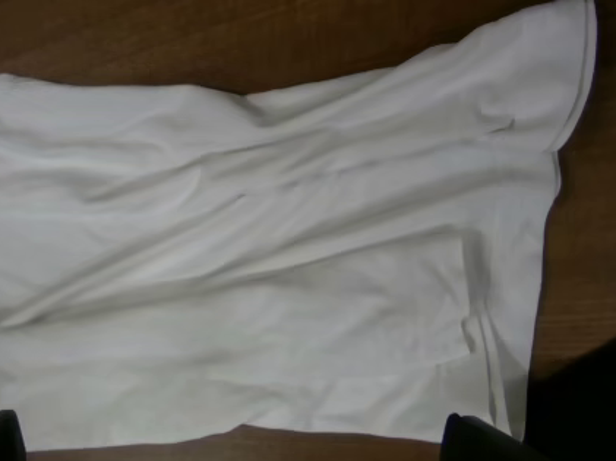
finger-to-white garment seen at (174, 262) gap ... 22.4 cm
